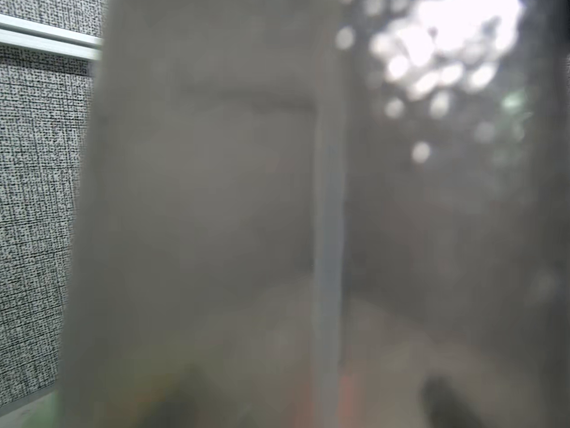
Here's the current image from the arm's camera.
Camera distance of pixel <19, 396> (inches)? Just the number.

18.1

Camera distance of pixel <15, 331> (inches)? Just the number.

17.7

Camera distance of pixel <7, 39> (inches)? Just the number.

14.4

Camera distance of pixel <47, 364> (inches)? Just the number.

19.0

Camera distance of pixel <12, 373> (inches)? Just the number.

17.9

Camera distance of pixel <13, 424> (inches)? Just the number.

16.1

